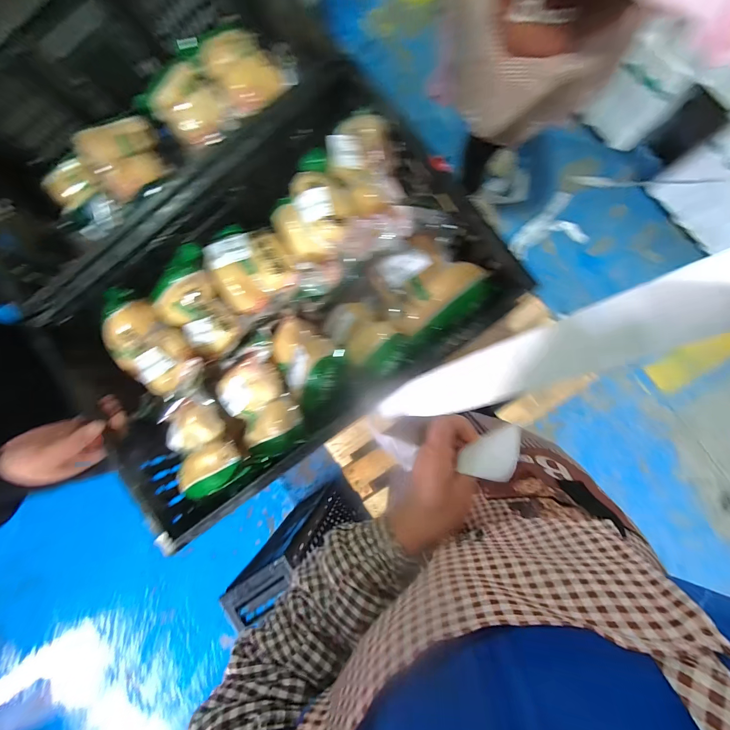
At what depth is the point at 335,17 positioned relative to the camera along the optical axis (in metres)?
1.378

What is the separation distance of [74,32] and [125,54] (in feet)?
0.233

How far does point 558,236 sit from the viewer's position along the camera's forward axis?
132.1 centimetres

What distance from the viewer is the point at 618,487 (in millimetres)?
1289

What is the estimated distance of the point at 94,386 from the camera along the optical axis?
1.673ft

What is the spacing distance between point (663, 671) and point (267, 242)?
1.822 feet

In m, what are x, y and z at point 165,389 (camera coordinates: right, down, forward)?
(-0.328, 0.041, 0.535)

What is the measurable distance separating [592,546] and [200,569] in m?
1.726

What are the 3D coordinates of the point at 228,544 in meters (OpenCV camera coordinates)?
(-0.605, 0.798, 1.447)

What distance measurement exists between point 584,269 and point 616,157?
1.320ft

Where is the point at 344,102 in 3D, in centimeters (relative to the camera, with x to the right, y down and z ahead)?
(-3.0, -37.8, 46.9)

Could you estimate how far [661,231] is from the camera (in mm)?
1313

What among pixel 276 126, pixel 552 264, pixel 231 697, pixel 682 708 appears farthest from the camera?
pixel 552 264

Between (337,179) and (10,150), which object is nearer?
(337,179)

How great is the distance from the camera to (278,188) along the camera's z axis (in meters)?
0.550

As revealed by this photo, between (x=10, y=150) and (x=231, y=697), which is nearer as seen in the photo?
(x=231, y=697)

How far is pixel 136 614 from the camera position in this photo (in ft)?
4.783

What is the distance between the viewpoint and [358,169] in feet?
1.517

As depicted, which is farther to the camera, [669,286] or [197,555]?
[197,555]

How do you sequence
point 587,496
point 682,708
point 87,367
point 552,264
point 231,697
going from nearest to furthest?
1. point 682,708
2. point 231,697
3. point 587,496
4. point 87,367
5. point 552,264

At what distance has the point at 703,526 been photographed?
1.228m

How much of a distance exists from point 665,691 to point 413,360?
1.198 feet

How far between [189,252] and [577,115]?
142.8 cm
